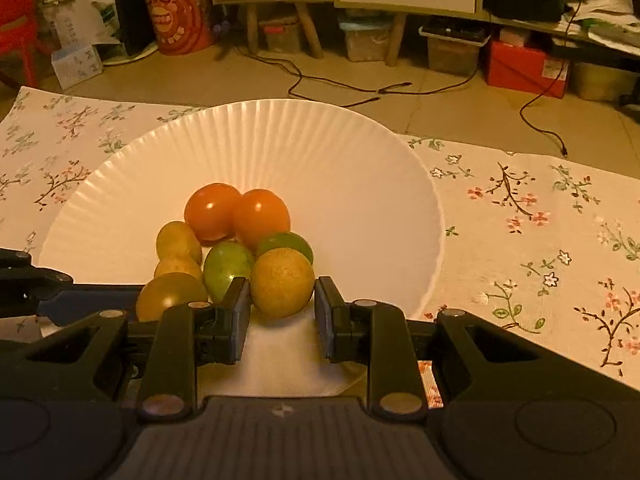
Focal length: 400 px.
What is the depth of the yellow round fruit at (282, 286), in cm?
16.2
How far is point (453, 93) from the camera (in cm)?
93.4
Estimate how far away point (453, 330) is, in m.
0.080
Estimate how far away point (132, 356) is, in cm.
8.6
